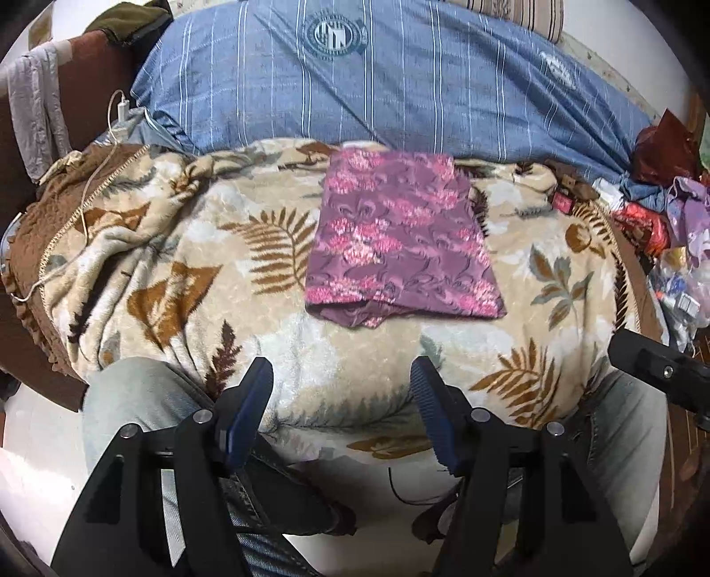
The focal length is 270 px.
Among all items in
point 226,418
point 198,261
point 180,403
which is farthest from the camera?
point 198,261

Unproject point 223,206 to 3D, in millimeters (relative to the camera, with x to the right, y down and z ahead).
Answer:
(-172, -122, 359)

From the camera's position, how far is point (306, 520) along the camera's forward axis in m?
0.286

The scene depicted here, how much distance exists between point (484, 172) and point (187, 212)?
1.901 feet

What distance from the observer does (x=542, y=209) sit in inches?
16.80

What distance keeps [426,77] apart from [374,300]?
0.525 m

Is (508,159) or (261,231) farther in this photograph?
(508,159)

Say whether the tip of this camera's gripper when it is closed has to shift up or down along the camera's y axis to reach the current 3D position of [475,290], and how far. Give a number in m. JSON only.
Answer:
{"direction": "up", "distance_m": 0.035}

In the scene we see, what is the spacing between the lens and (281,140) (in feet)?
1.660

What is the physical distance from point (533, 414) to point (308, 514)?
32.9 cm

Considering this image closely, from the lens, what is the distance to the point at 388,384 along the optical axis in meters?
0.249

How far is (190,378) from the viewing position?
23.8 cm

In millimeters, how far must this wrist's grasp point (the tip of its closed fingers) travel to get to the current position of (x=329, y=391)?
132

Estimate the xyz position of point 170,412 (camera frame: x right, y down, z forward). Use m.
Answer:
(-0.130, 0.092, 0.162)

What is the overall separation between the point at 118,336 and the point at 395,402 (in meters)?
0.334

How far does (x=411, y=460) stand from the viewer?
345mm

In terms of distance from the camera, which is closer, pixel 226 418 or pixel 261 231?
pixel 226 418

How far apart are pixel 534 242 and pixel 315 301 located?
0.336 meters

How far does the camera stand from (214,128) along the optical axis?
49.1 cm

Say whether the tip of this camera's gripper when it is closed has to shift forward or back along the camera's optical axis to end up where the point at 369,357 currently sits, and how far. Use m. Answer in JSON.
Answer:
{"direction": "forward", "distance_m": 0.130}

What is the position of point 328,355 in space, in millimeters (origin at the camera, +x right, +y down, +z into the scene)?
(-14, 64, 262)

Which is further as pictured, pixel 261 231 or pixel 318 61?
pixel 318 61

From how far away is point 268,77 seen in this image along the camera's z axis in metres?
0.443

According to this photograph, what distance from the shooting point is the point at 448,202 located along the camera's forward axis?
13.40 inches

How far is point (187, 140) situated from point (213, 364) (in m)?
0.543

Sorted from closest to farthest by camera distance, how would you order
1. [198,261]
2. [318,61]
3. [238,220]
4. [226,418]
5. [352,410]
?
[226,418] → [352,410] → [198,261] → [238,220] → [318,61]

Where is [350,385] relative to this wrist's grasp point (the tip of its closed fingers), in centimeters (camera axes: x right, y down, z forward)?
(0.8, 5.6, 11.9)
